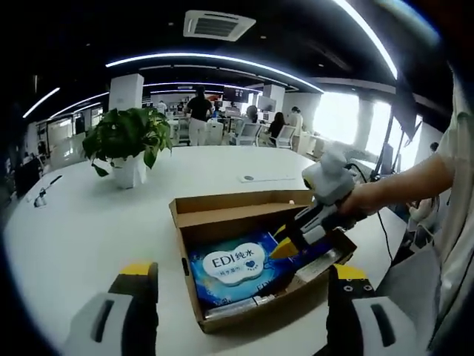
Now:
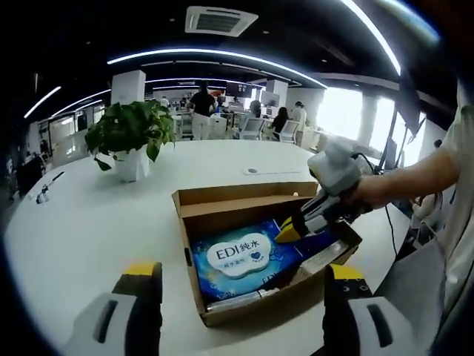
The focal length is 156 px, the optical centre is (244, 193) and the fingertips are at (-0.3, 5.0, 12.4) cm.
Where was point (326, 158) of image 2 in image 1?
[320, 169]
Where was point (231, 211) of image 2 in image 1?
[226, 220]
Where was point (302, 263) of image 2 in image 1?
[297, 271]
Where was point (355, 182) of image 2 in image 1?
[350, 191]
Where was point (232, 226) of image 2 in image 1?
[228, 235]
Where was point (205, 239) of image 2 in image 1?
[201, 247]
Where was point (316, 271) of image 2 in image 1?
[311, 279]
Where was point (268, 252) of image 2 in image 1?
[262, 261]
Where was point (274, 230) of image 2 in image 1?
[268, 240]
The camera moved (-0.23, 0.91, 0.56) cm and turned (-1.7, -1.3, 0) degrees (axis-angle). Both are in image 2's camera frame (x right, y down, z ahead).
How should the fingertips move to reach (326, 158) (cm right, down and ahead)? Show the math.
Same point in image 1: (320, 169)
Lens distortion: too large to triangulate
Estimated depth ≈ 20.7 cm
Right of the camera ≈ 12.2 cm
Down from the camera ≈ -5.3 cm
From the fingertips = (right, down, depth) - fingertips = (12.2, -5.3, 20.7) - (-0.3, 5.0, 12.4) = (12.5, -10.3, 8.3) cm
Between the fingers? no
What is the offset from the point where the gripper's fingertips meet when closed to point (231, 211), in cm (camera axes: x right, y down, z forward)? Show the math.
Same point in image 1: (226, 220)
Lens distortion: small
Without the rotation = (226, 220) rotated by (1.7, 1.3, 0) degrees = (230, 215)
Shift in y = 215 - 211 = 4 px, too small to triangulate
Estimated depth ≈ 26.4 cm
Right of the camera = (x - centre x) * depth / focal length = (231 - 244) * 26.4 / 156 = -2.2 cm
Down from the camera = (y - centre y) * depth / focal length = (211 - 193) * 26.4 / 156 = 3.0 cm
From the fingertips = (right, down, depth) - fingertips = (-2.2, 3.0, 26.4) - (-0.3, 5.0, 12.4) = (-1.9, -2.0, 14.0) cm
Between the fingers? no
